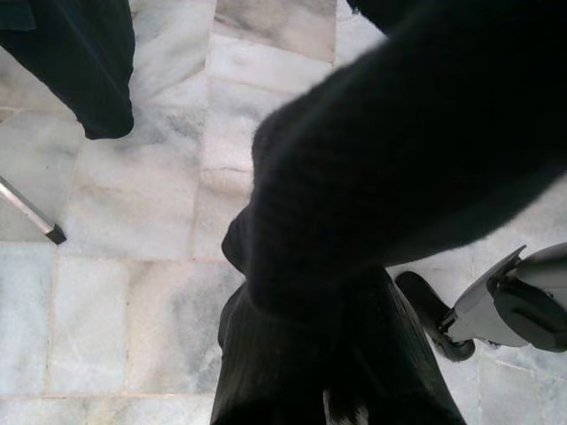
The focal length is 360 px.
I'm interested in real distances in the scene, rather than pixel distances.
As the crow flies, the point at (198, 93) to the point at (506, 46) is 82.7 centimeters.
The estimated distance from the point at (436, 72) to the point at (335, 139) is 2.3 centimeters.
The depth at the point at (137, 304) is 68.1 centimeters.
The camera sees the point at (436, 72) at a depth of 6.9 centimeters.
